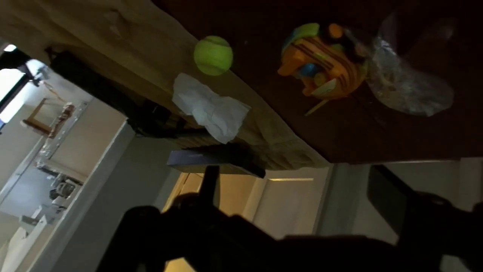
Q: How much distance separates the camera from the yellow-green tennis ball? (in inches) Just the number.
A: 16.8
Q: Check whether the width of the yellow-green tennis ball is under 1 inch. Reply YES or NO.
A: NO
Q: Which sits closer to the camera, the orange striped toy or the crumpled white tissue, in this frame?
A: orange striped toy
